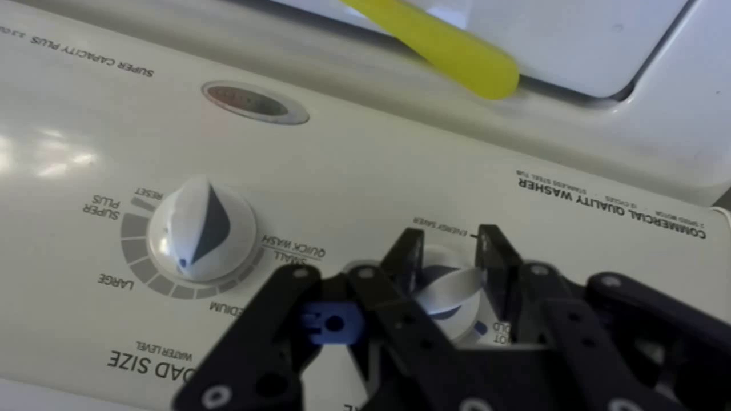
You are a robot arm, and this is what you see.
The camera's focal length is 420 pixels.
Seen from the camera, point [270, 323] lies at a depth of 9.9 centimeters.
The camera depth at point [543, 272] is 12.1 centimeters.
Point [543, 272] and point [122, 138] are 16.8 centimeters apart.
From the lens, point [25, 262] is about 15.4 centimeters away.
Point [80, 68] sits 18.1 centimeters from the camera.
Point [87, 177] has a depth from the camera of 16.6 centimeters.
